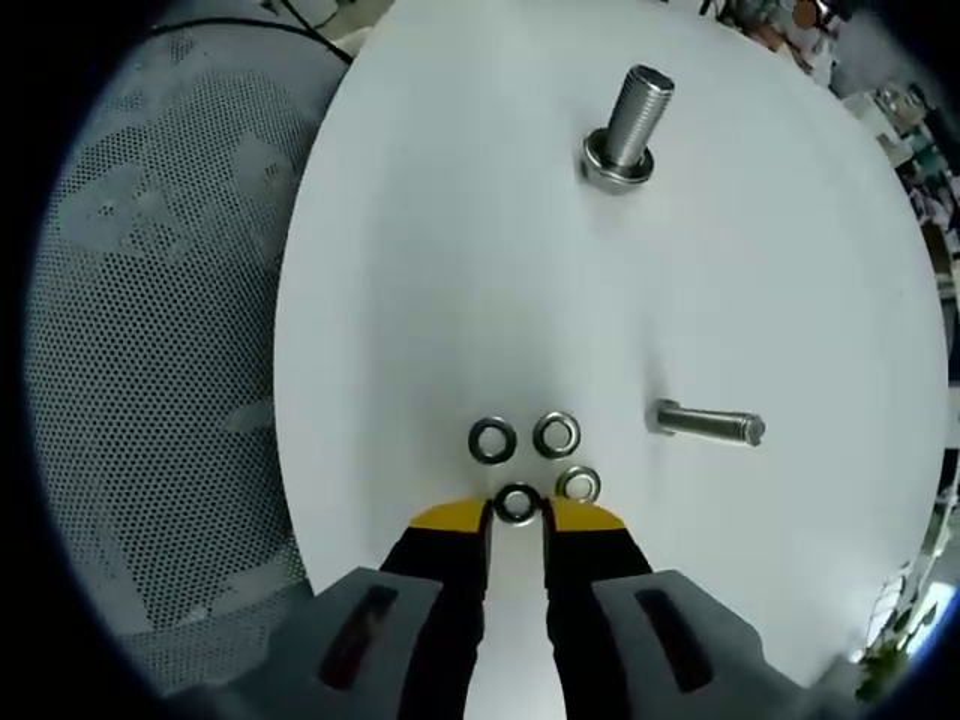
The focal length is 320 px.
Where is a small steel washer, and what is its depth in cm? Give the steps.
Pixel: (488, 423)
Edge pixels: (468, 441), (516, 441)
Size in pixels = 516 − 468 = 48 px
Real size ≈ 1.9 cm
Distance = focal length × real size ÷ size in pixels = 320 × 1.9 ÷ 48 = 12.7 cm
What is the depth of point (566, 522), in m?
0.088
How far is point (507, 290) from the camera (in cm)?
13.3
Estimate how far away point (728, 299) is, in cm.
13.3
